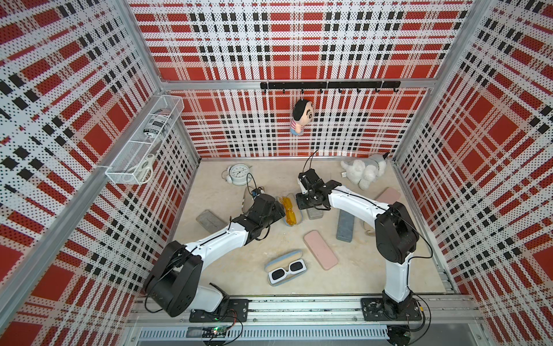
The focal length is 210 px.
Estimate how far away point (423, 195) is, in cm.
104.3
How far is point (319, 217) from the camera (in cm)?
97.0
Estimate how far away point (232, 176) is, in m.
1.092
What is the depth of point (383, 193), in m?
1.051
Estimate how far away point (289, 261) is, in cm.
83.4
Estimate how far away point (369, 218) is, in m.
0.548
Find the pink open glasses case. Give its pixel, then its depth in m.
(324, 254), 0.858 m
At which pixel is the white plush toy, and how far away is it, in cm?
(357, 172), 105.2 cm
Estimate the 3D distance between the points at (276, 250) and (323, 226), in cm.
24.1
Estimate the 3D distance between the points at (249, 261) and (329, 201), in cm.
44.0
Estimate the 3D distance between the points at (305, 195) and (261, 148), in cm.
54.0
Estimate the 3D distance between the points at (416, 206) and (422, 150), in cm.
28.3
